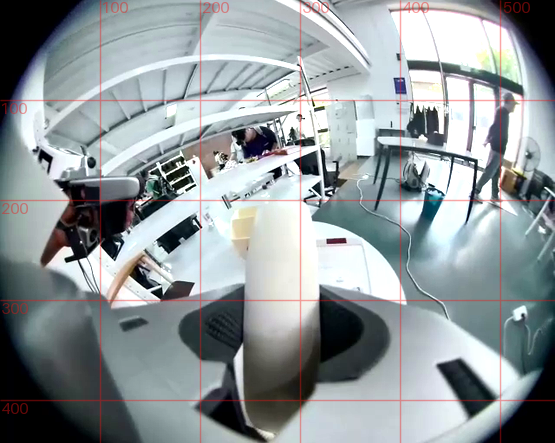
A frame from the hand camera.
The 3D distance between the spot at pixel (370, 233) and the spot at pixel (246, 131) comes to 6 feet.
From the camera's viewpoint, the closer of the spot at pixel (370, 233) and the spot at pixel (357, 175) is the spot at pixel (370, 233).
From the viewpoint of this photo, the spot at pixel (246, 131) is 5 feet away.
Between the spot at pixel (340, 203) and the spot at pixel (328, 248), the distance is 5 feet.
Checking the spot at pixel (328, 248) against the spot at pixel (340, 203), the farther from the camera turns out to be the spot at pixel (340, 203).
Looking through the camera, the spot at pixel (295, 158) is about 4 feet away.
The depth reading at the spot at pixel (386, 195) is 5 feet.
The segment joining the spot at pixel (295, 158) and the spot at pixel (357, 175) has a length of 5 feet.
